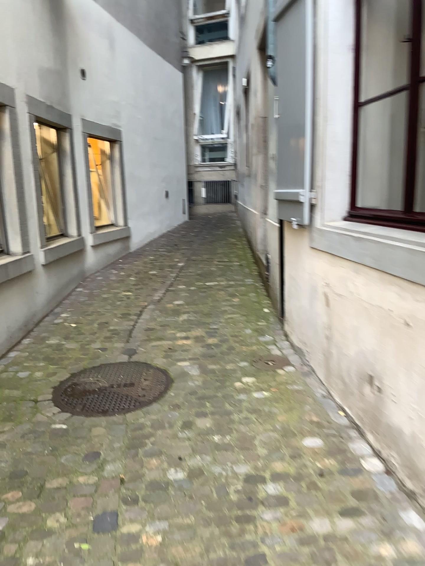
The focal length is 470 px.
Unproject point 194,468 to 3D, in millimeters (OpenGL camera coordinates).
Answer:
(-77, -876, -2154)

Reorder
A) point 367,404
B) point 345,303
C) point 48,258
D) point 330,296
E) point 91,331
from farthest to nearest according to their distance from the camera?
1. point 48,258
2. point 91,331
3. point 330,296
4. point 345,303
5. point 367,404

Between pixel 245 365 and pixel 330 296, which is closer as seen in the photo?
pixel 330 296

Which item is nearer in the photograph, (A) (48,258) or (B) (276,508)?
(B) (276,508)

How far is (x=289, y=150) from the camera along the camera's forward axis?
3057 mm

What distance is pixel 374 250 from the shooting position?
2119mm

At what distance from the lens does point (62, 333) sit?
3.92 meters

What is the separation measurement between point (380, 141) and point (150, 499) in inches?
89.5

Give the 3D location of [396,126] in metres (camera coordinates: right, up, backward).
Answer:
(1.09, 0.89, -2.79)

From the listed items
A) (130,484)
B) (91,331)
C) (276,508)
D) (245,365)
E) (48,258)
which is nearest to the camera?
(276,508)

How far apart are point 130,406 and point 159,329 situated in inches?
50.8

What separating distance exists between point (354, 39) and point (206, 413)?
86.7 inches

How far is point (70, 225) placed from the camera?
4.93 meters

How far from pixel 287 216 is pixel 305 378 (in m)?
1.07

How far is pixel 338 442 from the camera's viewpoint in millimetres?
2305

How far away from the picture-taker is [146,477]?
82.9 inches

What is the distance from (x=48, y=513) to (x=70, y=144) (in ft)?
12.7

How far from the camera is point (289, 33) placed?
9.43 ft

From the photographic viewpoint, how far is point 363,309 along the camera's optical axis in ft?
7.48

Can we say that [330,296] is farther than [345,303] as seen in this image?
Yes

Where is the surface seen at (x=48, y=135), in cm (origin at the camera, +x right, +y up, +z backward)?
(-155, 135, -449)

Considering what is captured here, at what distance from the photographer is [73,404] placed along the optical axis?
2768 millimetres

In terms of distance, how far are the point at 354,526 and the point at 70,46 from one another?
16.3 ft
